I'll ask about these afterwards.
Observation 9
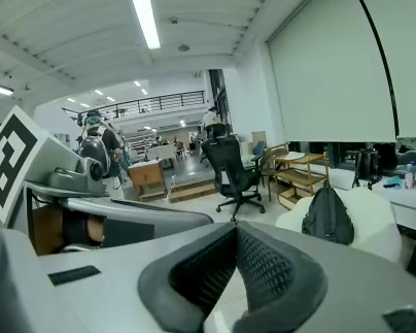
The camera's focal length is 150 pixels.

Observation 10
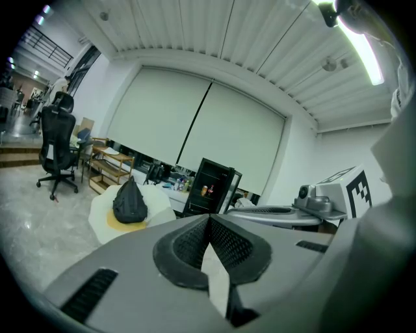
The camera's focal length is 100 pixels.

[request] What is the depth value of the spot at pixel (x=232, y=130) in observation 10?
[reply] 1.64 metres
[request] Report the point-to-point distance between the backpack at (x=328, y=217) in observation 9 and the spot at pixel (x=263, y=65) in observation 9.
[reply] 2.39 metres
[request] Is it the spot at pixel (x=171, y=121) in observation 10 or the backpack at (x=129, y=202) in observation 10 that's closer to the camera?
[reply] the backpack at (x=129, y=202) in observation 10
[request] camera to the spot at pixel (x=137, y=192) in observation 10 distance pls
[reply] 0.86 metres
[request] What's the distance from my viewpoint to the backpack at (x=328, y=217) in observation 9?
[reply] 0.79 metres
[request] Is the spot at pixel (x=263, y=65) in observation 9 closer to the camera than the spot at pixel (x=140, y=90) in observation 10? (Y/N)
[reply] N
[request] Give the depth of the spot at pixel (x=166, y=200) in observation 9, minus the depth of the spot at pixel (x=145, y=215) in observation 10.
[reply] 2.11 metres
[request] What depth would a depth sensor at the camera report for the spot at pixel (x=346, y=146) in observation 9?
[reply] 1.46 metres
